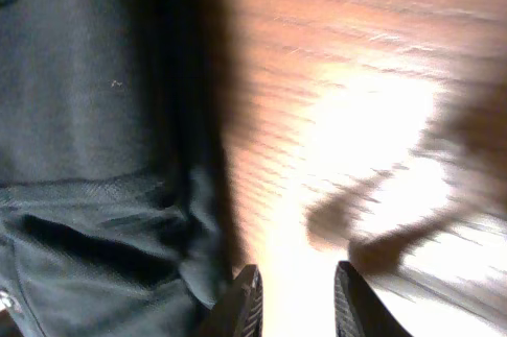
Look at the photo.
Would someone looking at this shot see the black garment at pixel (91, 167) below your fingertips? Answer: Nope
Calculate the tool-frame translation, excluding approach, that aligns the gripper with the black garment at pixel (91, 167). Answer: Left: 60 millimeters / up: 29 millimeters
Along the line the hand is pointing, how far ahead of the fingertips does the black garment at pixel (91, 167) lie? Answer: 18 millimeters
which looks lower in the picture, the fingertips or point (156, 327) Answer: Point (156, 327)
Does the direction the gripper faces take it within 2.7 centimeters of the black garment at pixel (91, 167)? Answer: Nope
